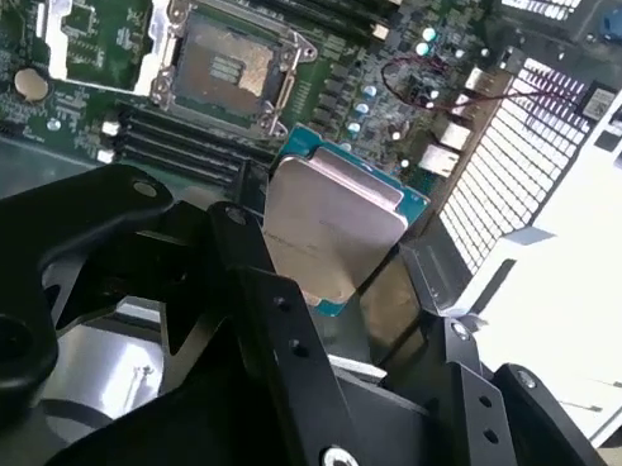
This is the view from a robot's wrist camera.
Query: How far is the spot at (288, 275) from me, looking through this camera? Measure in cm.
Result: 15.3 cm
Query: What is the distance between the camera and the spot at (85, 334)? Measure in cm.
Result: 41.5 cm
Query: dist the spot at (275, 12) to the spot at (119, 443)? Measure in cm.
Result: 29.5 cm
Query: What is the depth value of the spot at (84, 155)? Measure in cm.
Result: 34.7 cm
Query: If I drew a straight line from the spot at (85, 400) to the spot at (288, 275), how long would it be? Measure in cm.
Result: 29.7 cm
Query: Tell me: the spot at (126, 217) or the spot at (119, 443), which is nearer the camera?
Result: The spot at (119, 443)
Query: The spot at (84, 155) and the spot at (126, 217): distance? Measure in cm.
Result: 28.7 cm
